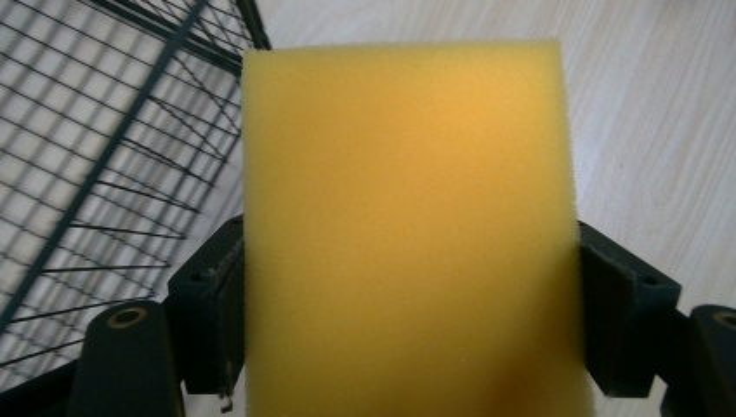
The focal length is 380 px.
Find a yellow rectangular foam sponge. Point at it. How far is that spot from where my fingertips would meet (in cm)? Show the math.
Where the fingertips would meet: pixel (400, 233), depth ≈ 11.4 cm
Yellow rectangular foam sponge: pixel (412, 299), depth ≈ 7.4 cm
Forward = object depth - fingertip depth = 7.4 - 11.4 = -4.0 cm
Right of the fingertips ≈ -0.1 cm
Down from the fingertips ≈ 1.0 cm
Distance = sqrt(forward^2 + right^2 + down^2) = sqrt((-4.0)^2 + (-0.1)^2 + 1.0^2) = 4.1 cm
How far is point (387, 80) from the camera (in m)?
0.075
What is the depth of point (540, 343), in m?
0.075
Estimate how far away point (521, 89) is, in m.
0.077
